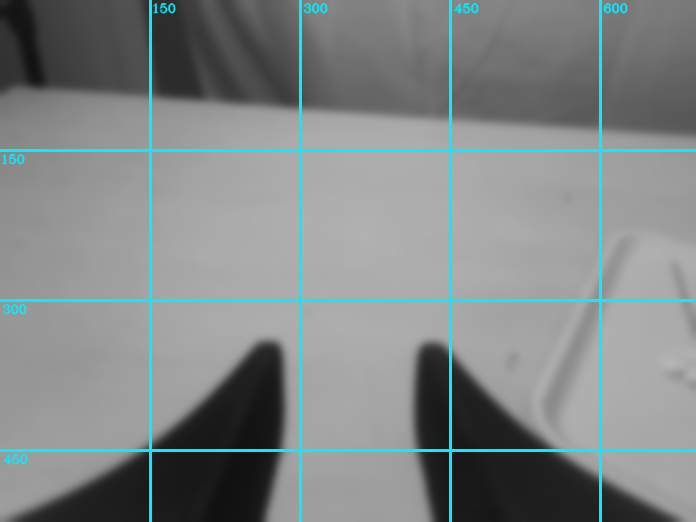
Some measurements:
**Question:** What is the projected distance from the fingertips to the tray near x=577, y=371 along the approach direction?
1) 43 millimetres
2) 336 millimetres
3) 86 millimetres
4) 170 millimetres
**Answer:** 4

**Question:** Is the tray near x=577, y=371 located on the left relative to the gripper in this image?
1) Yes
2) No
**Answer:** 2

